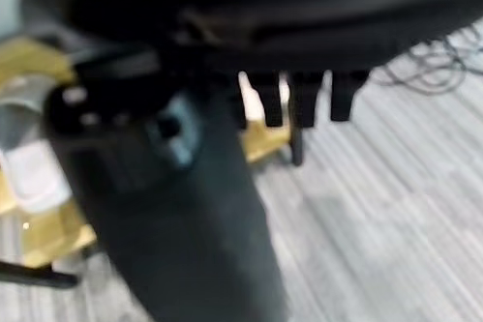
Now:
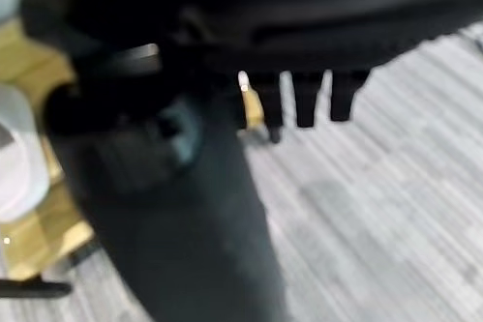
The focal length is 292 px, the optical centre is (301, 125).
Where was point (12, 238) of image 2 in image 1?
[31, 224]
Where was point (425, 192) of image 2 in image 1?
[446, 241]
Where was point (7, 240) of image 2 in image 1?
[26, 225]
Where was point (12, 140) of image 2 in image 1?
hidden
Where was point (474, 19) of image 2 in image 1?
on the gripper
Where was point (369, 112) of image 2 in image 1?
[395, 148]
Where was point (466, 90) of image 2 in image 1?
out of view
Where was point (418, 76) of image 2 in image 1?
[450, 118]
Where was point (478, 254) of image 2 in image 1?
out of view
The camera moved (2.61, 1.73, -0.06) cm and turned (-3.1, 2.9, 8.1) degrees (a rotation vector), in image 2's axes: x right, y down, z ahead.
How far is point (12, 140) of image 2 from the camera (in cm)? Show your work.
Same point in image 1: hidden, so can't triangulate
Estimated depth: about 40.2 cm
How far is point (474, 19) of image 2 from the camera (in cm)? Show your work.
Same point in image 1: it moves with the camera, so can't triangulate
Estimated depth: about 6.0 cm
